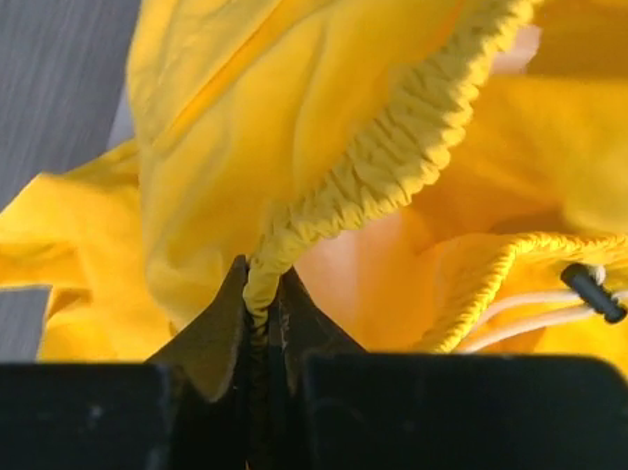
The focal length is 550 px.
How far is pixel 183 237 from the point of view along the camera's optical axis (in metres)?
0.153

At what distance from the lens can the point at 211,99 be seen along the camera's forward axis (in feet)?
0.509

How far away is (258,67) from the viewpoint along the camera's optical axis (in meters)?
0.141

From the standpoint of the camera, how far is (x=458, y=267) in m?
0.185

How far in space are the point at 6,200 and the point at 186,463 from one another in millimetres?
413

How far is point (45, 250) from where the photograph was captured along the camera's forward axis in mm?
239

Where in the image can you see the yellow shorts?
[250, 71]

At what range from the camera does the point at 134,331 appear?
0.788ft

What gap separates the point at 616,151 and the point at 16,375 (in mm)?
175

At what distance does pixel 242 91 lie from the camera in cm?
14.3

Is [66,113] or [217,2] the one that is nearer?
[217,2]

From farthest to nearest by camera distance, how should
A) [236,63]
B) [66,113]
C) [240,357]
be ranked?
[66,113] → [236,63] → [240,357]

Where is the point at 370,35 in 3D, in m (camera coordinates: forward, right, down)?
(0.130, 0.014, -0.048)

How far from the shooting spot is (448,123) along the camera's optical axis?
0.094 metres

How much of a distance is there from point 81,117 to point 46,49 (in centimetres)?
5.0

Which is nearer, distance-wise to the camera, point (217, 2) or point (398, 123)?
point (398, 123)

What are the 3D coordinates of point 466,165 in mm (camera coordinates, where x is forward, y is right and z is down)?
(191, 52, -24)

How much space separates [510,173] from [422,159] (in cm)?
10.1
